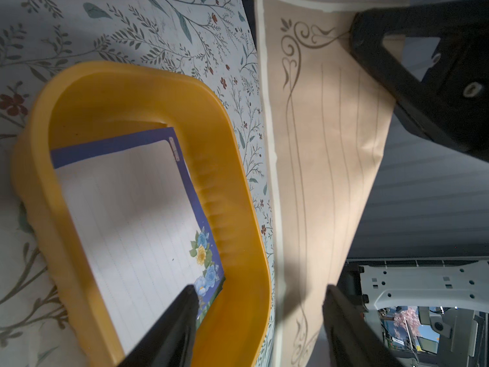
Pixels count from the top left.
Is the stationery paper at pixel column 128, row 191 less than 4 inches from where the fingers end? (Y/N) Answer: N.
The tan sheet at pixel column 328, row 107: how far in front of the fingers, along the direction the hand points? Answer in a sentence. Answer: The forward offset of the tan sheet at pixel column 328, row 107 from the gripper's fingertips along the gripper's axis is 4.5 centimetres.
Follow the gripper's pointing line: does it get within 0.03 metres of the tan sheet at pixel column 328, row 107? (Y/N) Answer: N.
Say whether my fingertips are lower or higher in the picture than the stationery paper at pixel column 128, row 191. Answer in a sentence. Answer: In the picture, the fingertips appear lower than the stationery paper at pixel column 128, row 191.
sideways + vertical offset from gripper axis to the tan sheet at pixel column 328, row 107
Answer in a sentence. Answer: The in-plane displacement from the gripper axis to the tan sheet at pixel column 328, row 107 amounts to 3.3 centimetres right and 6.6 centimetres up.
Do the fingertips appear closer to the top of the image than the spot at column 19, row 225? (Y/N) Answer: N.
